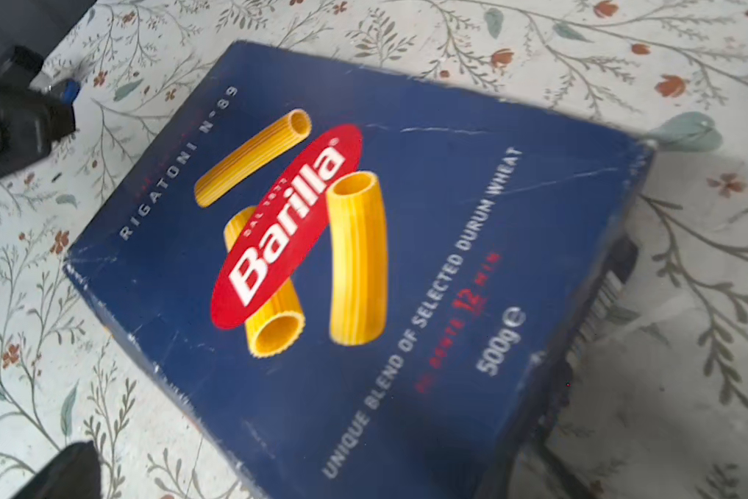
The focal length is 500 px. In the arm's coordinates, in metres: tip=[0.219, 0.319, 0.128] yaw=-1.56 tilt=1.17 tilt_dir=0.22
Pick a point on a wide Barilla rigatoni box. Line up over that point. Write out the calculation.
Wide Barilla rigatoni box: at (351, 257)
Where the gripper would land: (373, 498)
Gap right in the image ~ -0.001 m
Gap up in the image ~ 0.065 m
Image right, in the arm's axes = (cos(yaw), sin(yaw)) = (cos(-1.56), sin(-1.56)) = (0.011, -1.000)
Image up, in the arm's axes = (-sin(yaw), cos(yaw)) = (1.000, 0.011)
Move = gap right * image right + gap up * image up = -0.001 * (0.011, -1.000) + 0.065 * (1.000, 0.011) = (0.065, 0.002) m
Target = tip + move = (0.219, 0.319) + (0.065, 0.002) = (0.284, 0.321) m
Distance to move = sqrt(0.065**2 + 0.002**2) = 0.065 m
Lined up to begin with (within 0.02 m)? 0.065 >= 0.02, so no
